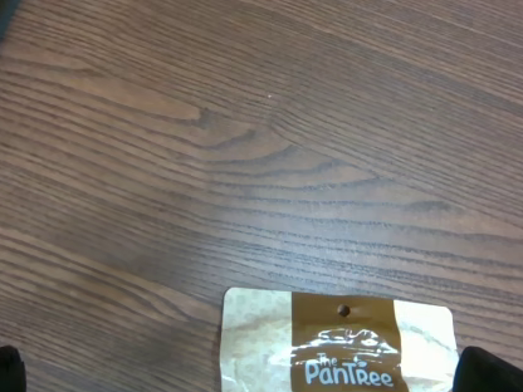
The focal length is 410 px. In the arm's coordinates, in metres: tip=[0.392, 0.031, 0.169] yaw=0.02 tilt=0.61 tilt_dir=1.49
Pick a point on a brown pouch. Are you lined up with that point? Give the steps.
Brown pouch: at (338, 363)
Where the gripper would land if lowered straight down: (210, 316)
Gap right in the picture: about 0.076 m
Gap up in the picture: about -0.027 m
Picture right, in the arm's axes = (cos(yaw), sin(yaw)) = (cos(0.02), sin(0.02)) = (1.000, 0.020)
Picture up, in the arm's axes = (-sin(yaw), cos(yaw)) = (-0.020, 1.000)
Move = gap right * picture right + gap up * picture up = 0.076 * (1.000, 0.020) + (-0.027) * (-0.020, 1.000) = (0.077, -0.025) m
New position = tip + move = (0.392, 0.031) + (0.077, -0.025) = (0.469, 0.006) m
Length of the move = sqrt(0.077^2 + (-0.025)^2) = 0.081 m
Lined up (within 0.02 m)? 0.081 >= 0.02, so no
